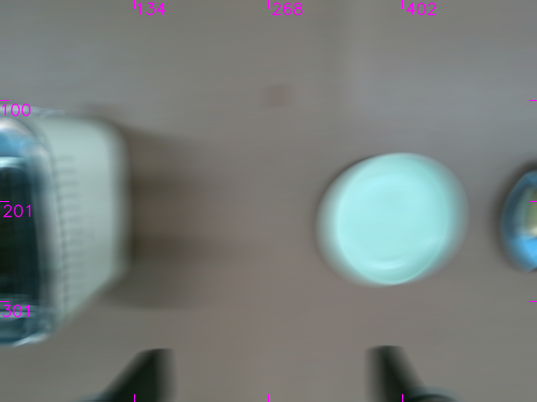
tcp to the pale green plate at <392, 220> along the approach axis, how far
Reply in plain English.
379 millimetres more.
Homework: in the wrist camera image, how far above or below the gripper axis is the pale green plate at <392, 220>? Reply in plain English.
Estimate: 33 millimetres up.
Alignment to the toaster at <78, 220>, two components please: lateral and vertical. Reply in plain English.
Shift it 233 millimetres to the left and 45 millimetres up.
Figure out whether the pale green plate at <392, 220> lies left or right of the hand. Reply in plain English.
The pale green plate at <392, 220>? right.
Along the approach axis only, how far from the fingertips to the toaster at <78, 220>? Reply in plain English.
233 millimetres along the approach axis.
